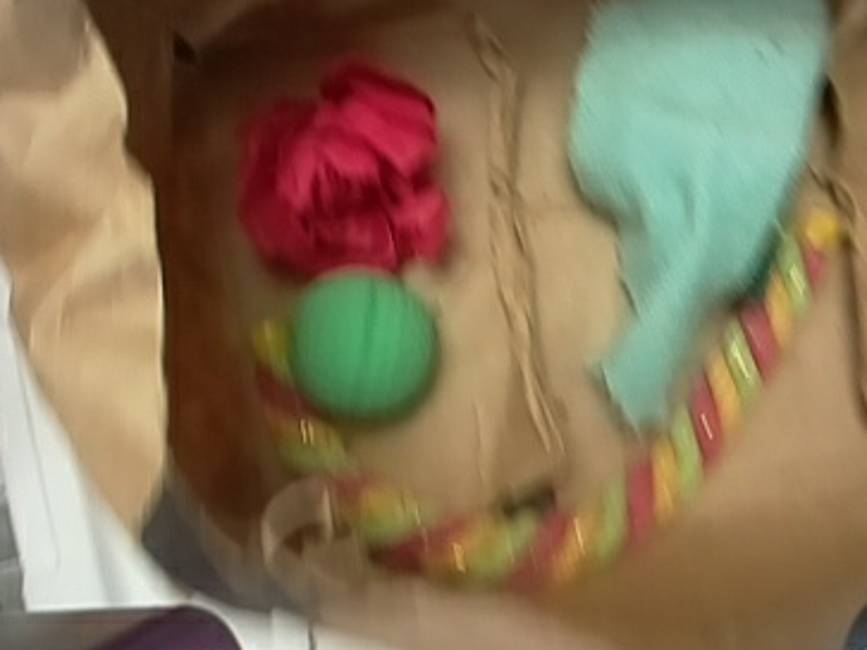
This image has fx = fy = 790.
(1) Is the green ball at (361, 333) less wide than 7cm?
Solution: yes
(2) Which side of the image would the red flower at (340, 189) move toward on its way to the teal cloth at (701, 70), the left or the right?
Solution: right
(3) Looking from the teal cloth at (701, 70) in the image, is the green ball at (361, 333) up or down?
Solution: down
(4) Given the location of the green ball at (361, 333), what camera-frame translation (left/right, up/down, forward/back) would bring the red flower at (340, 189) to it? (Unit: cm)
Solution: 0.5 right, 3.8 down, 0.3 forward
